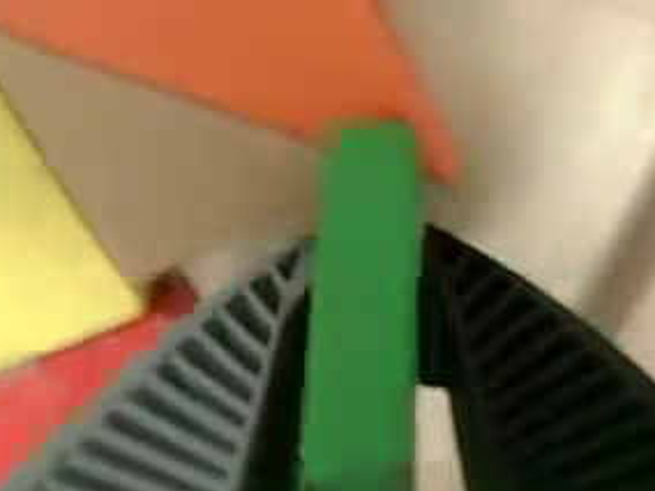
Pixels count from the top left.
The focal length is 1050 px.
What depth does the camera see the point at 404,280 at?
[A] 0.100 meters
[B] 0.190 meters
A
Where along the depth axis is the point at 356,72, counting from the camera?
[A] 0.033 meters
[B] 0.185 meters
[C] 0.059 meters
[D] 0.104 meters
D
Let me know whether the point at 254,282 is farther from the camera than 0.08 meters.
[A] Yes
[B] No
A
